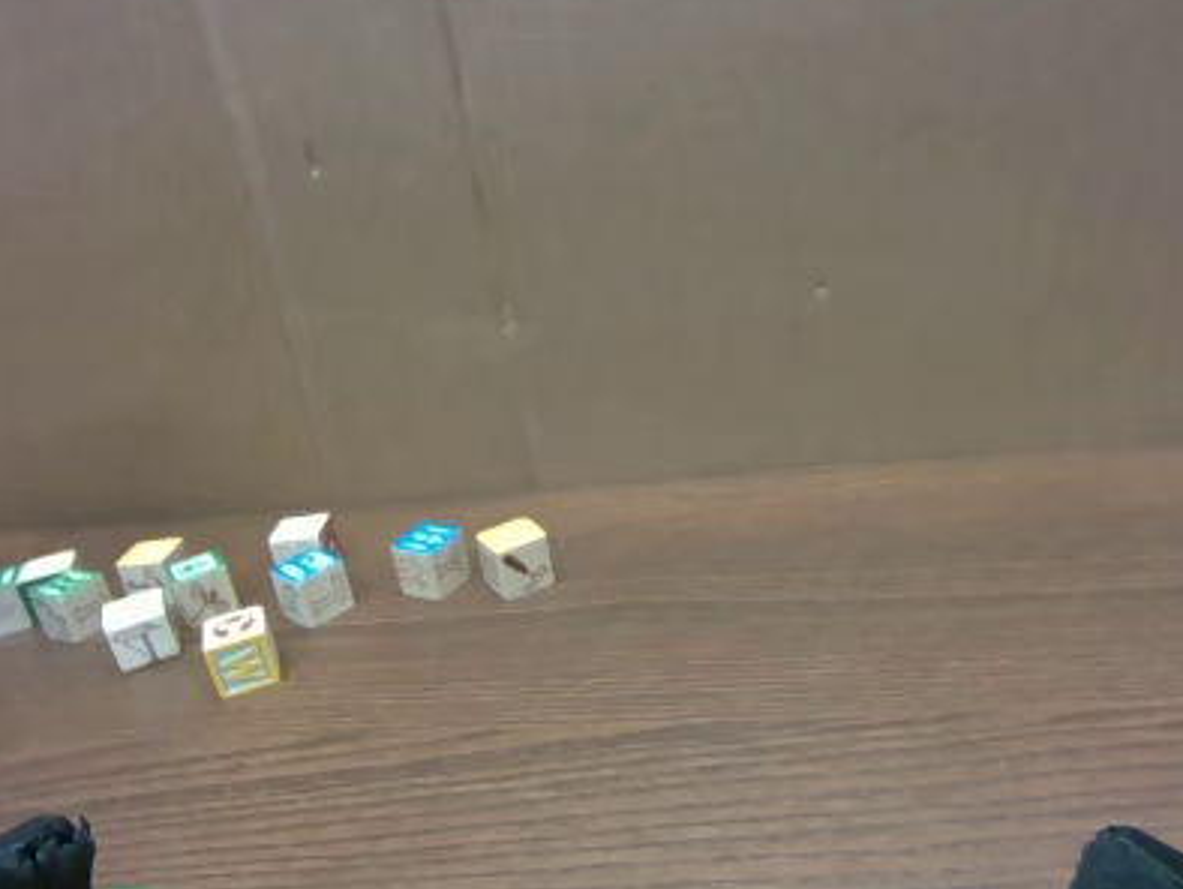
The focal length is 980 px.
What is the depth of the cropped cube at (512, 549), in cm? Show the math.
Actual span ≈ 3.9 cm
Edge pixels: (504, 523), (527, 592)
Span in the image = √((527 - 504)² + (592 - 523)²) = 73 px
Depth = focal length · actual span / span in the image = 980 · 3.9 / 73 = 52.4 cm
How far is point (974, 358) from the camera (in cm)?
58.1
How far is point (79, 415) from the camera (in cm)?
70.4
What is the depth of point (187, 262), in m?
0.635
